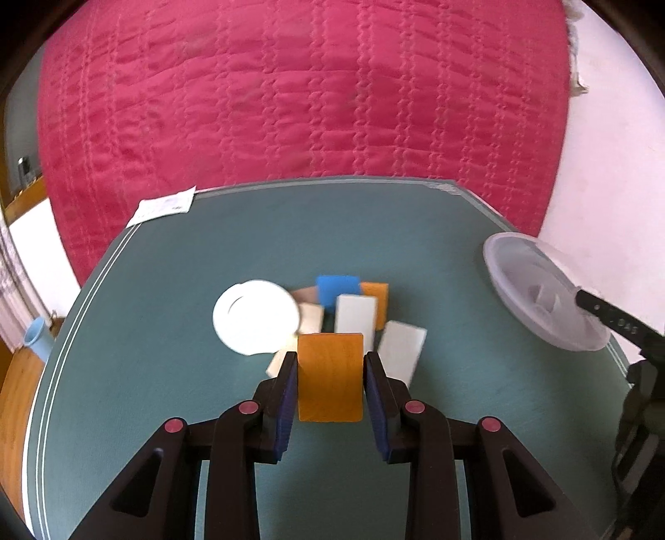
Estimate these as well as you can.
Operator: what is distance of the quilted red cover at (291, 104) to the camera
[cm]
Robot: The distance from the camera to the quilted red cover at (291, 104) is 42.8 cm.
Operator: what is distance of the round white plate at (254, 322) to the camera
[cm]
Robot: The distance from the camera to the round white plate at (254, 322) is 19.0 cm.
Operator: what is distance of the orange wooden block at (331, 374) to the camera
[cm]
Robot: The distance from the camera to the orange wooden block at (331, 374) is 10.7 cm.
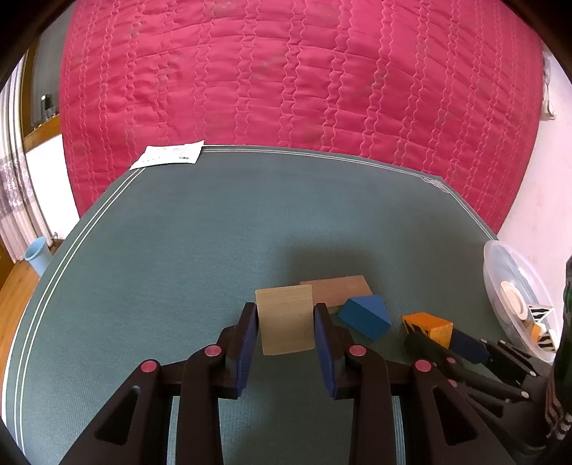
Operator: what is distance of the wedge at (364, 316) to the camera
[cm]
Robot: The distance from the camera to the wedge at (364, 316) is 14.9 cm.
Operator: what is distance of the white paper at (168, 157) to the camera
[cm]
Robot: The distance from the camera to the white paper at (168, 157) is 36.4 cm.
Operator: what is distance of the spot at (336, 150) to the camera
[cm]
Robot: The distance from the camera to the spot at (336, 150) is 47.3 cm.
